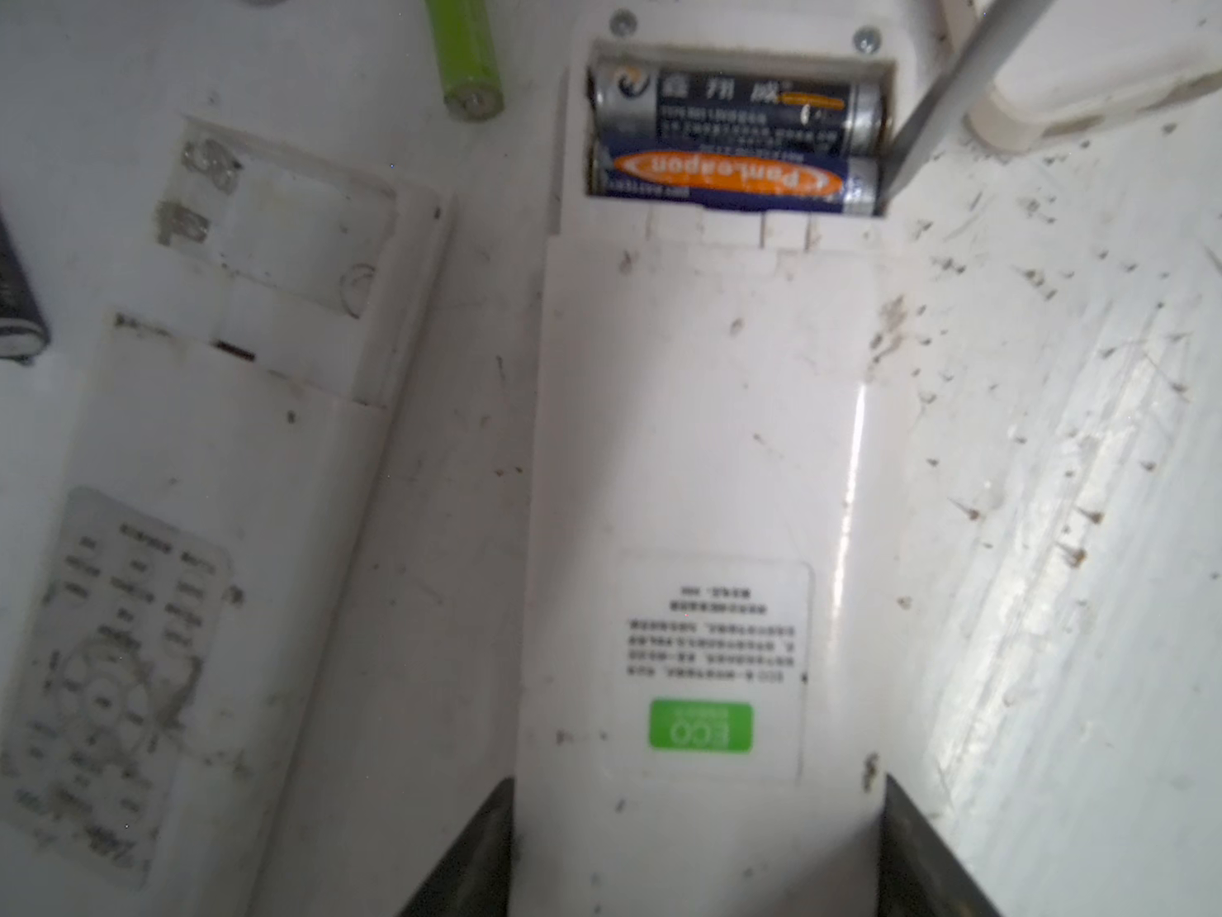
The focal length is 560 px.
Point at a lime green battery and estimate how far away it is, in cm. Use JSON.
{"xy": [466, 56], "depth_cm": 9.6}
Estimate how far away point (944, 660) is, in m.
0.093
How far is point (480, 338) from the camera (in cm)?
10.3
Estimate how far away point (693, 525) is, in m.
0.077
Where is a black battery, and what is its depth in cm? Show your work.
Position in the image: (698, 108)
Edge pixels: (592, 97), (884, 123)
Apparent span = √((884 − 592)² + (123 − 97)²) = 293 px
Physical span ≈ 4.3 cm
Depth = focal length × physical span / apparent span = 560 × 4.3 / 293 = 8.2 cm
